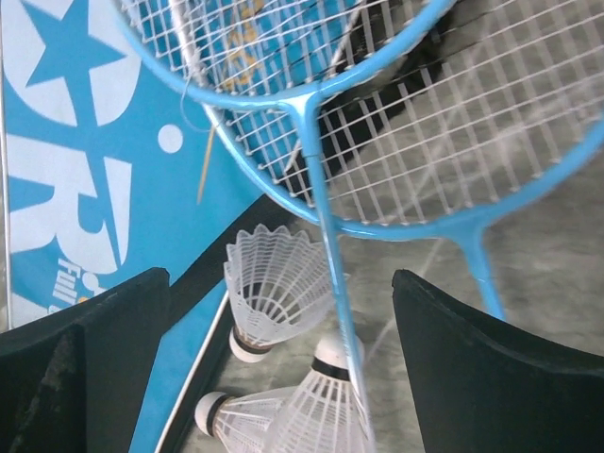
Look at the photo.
- Do you think point (558, 208) or point (223, 154) is closer to the camera?
- point (558, 208)
- I'd like the distance from the camera to point (591, 260). (Unit: centimeters)
- about 18.7 cm
- distance camera point (221, 284)
(Unit: centimeters)
- about 24.0 cm
